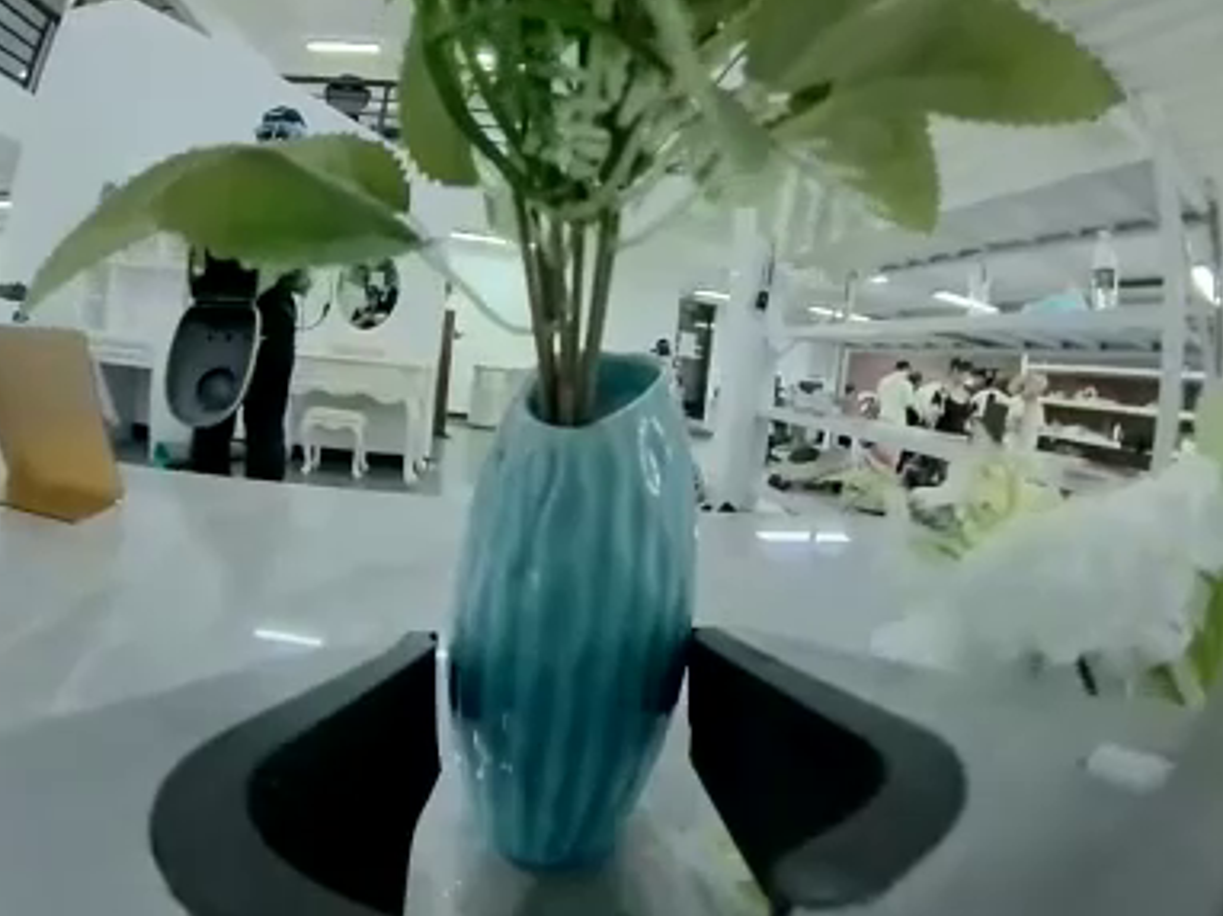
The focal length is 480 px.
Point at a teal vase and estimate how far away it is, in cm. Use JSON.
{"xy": [565, 555], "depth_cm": 8.4}
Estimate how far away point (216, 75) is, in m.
2.755
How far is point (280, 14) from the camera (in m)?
4.578
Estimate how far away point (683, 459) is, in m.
0.090
